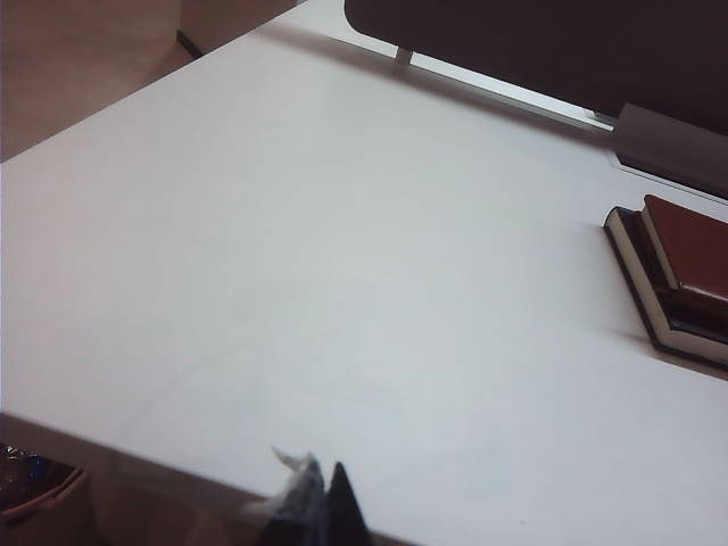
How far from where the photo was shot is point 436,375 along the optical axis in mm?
290

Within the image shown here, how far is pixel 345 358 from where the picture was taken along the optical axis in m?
0.283

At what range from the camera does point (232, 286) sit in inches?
11.99

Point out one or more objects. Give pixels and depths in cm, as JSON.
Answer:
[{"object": "red book", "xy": [693, 245], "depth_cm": 40.9}, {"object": "black book", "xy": [644, 283], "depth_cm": 40.2}]

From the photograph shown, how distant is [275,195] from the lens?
393 mm

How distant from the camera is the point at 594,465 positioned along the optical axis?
270mm

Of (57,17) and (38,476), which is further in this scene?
(57,17)

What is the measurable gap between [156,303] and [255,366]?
0.067 meters

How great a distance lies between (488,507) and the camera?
0.235m

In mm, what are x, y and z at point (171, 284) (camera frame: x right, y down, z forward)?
(-115, 6, 293)

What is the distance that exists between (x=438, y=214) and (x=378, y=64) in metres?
0.378

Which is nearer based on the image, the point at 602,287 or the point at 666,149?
the point at 602,287

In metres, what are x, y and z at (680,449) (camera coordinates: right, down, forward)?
(0.175, 0.100, 0.295)

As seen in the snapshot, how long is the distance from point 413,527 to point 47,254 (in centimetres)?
23.9

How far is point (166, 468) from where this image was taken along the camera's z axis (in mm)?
214

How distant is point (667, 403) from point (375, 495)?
0.207 m

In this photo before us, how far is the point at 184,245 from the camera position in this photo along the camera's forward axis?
0.322 meters

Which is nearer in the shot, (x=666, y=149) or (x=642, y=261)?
(x=642, y=261)
